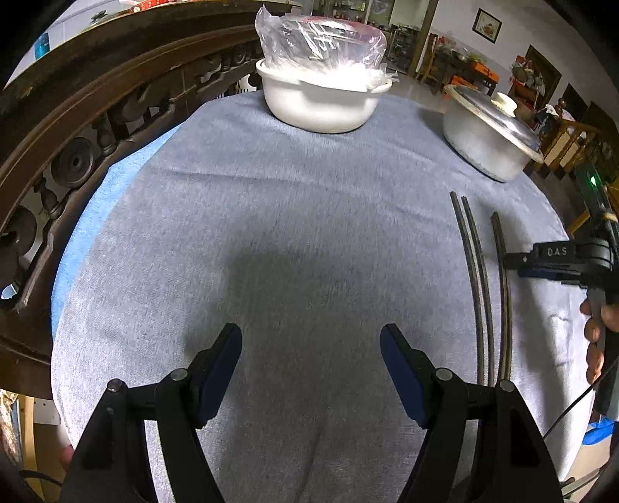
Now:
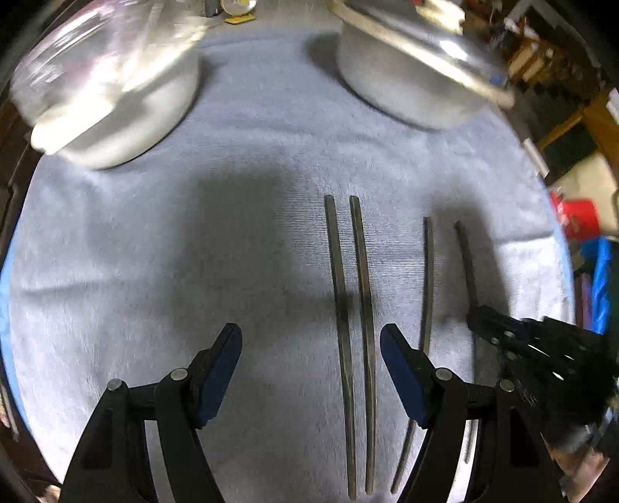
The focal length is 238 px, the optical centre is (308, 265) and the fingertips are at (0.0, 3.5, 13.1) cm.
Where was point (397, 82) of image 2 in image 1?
[480, 144]
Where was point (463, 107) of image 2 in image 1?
[514, 163]
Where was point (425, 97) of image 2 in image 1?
[494, 155]
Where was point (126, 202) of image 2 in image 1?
[325, 152]
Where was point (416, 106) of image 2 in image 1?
[488, 160]
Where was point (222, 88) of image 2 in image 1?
[379, 122]
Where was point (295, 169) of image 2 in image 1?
[432, 175]
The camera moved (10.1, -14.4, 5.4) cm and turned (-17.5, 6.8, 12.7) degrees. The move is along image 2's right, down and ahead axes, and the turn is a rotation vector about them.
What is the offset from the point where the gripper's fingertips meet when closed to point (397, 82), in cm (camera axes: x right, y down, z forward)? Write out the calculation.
Same point in image 1: (480, 144)
Lens distortion: too large to triangulate
Depth ≈ 15.2 cm
Right of the camera ≈ 7.7 cm
Down from the camera ≈ -16.0 cm
From the fingertips = (right, down, depth) - fingertips = (7.7, -16.0, 15.2) - (0.0, 3.5, 13.1) = (7.7, -19.5, 2.1) cm
Between the fingers? no
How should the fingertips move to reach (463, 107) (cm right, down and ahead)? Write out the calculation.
Same point in image 1: (514, 163)
Lens distortion: too large to triangulate
Depth ≈ 15.4 cm
Right of the camera ≈ 14.9 cm
Down from the camera ≈ -15.2 cm
From the fingertips = (right, down, depth) - fingertips = (14.9, -15.2, 15.4) - (0.0, 3.5, 13.1) = (14.9, -18.7, 2.3) cm
Between the fingers? no
